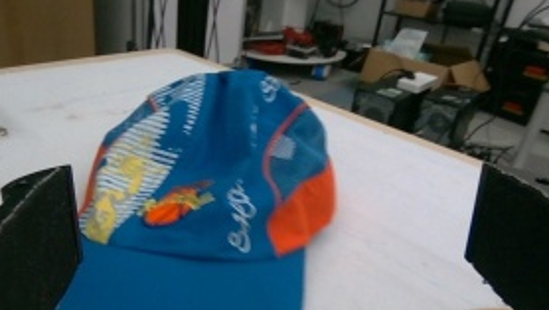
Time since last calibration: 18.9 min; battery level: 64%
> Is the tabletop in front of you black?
No, it's white.
> Of the cap at (204,196) and the spot at pixel (222,44), which sits deeper in the scene?
spot at pixel (222,44)
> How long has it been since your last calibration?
18.9 minutes
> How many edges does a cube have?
Twelve edges
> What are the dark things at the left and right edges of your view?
They look like the fingers of your gripper.
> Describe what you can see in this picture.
A blue cap with orange, white and yellow details sits on a white table between two dark gripper fingers, with a cluttered room behind it.
